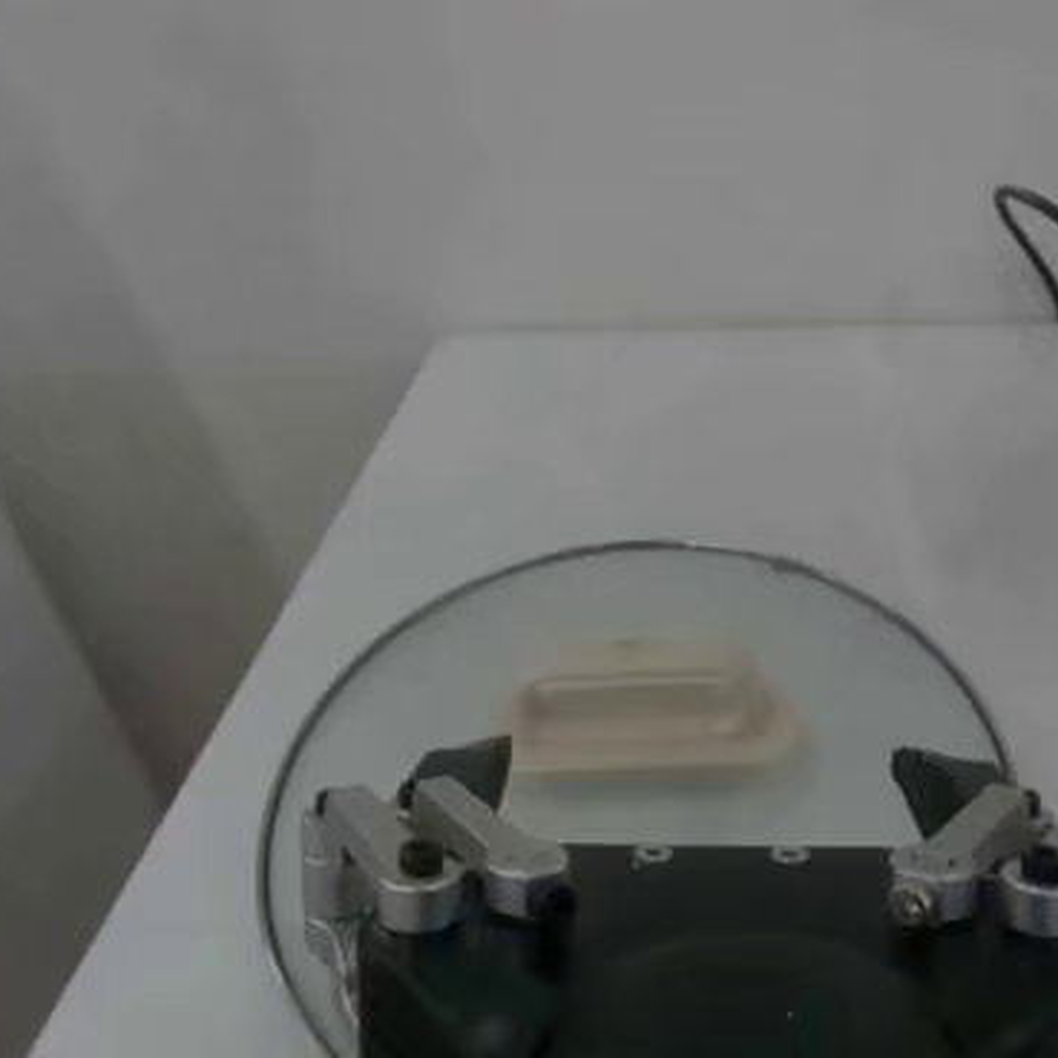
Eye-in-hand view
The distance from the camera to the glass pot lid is 15.7 inches.
